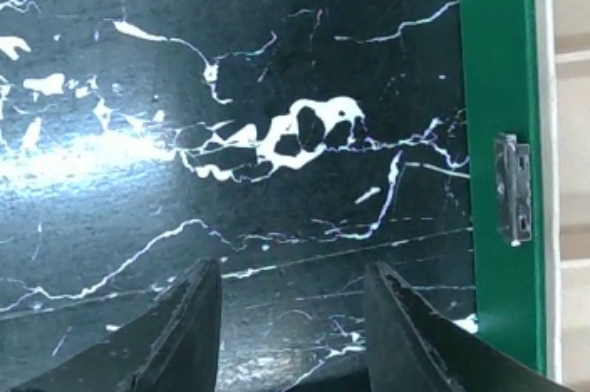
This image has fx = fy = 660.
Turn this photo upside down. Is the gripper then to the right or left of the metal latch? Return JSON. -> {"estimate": "right"}
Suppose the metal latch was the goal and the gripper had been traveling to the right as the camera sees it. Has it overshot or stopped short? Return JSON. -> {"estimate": "stopped short"}
